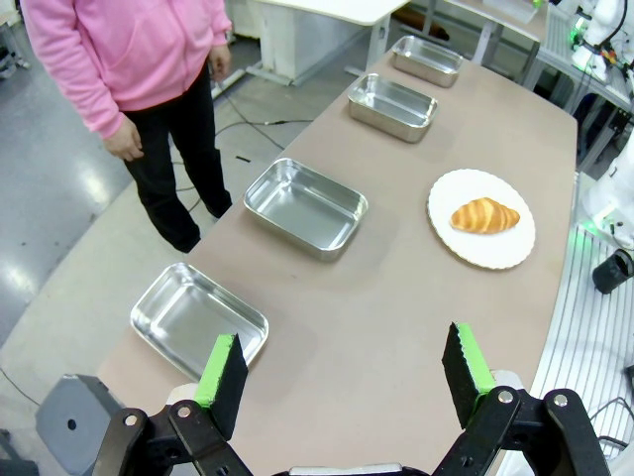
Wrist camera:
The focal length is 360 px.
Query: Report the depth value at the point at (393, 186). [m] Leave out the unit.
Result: 0.668
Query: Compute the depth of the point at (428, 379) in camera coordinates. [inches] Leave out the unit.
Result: 19.2
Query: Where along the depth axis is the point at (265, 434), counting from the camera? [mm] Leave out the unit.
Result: 439
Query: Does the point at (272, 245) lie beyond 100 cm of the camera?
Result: No.
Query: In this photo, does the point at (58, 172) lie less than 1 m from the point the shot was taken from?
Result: No.
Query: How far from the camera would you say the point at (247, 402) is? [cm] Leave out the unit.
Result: 46.2
